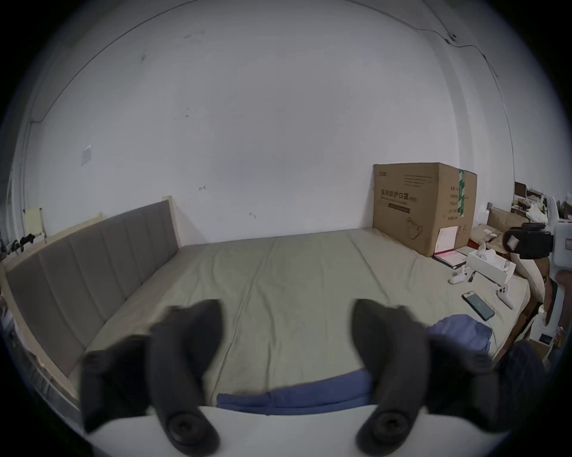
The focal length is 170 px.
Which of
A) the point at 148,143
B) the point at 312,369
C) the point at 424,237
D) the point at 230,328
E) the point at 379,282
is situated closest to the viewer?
the point at 312,369

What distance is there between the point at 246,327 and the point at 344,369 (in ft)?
0.94

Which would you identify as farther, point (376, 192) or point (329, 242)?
point (376, 192)

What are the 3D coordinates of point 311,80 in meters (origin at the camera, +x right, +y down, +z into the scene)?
(0.185, -1.074, 0.903)

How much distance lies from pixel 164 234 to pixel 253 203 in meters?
0.63

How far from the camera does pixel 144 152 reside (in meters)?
0.89

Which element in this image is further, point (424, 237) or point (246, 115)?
point (246, 115)

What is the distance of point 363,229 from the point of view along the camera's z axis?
122.2 cm

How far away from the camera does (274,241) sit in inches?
43.12

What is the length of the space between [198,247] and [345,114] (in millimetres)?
1418

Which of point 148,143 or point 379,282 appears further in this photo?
point 148,143

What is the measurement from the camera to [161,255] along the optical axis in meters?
0.83

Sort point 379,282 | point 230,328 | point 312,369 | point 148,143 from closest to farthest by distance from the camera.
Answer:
point 312,369 → point 230,328 → point 379,282 → point 148,143

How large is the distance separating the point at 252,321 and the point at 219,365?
173 mm

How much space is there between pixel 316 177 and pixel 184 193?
36.72 inches

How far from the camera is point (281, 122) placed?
0.98 metres

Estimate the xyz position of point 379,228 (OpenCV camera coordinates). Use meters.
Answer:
(0.717, -0.003, 1.171)

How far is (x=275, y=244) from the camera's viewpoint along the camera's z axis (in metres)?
1.03

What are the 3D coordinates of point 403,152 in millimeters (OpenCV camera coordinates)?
(993, -649, 1112)

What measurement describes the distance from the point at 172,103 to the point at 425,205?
175.6 centimetres

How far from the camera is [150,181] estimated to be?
962 millimetres

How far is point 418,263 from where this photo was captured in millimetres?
649

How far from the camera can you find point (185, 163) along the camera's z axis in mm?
977
